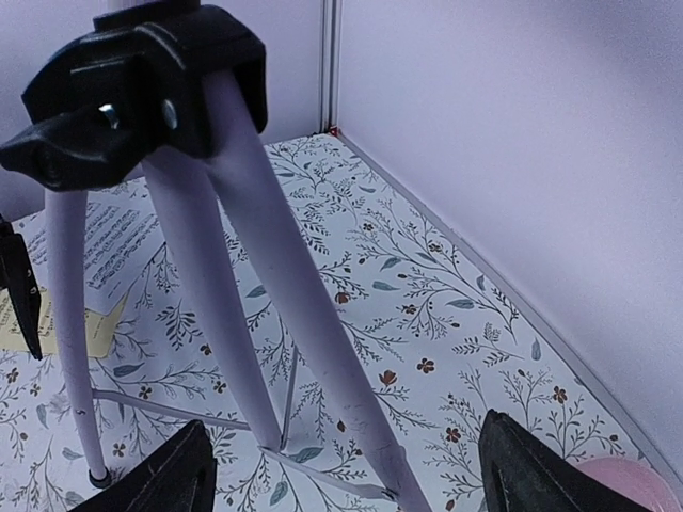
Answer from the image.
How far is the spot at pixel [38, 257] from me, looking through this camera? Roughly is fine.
approx. 41 cm

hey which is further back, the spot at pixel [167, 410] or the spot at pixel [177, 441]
the spot at pixel [167, 410]

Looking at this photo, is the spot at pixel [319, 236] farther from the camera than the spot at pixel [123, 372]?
yep

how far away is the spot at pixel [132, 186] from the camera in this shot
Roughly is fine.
approx. 55 cm

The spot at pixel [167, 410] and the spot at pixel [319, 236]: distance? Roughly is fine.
approx. 28 cm

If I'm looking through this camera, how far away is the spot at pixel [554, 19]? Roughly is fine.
approx. 27 cm

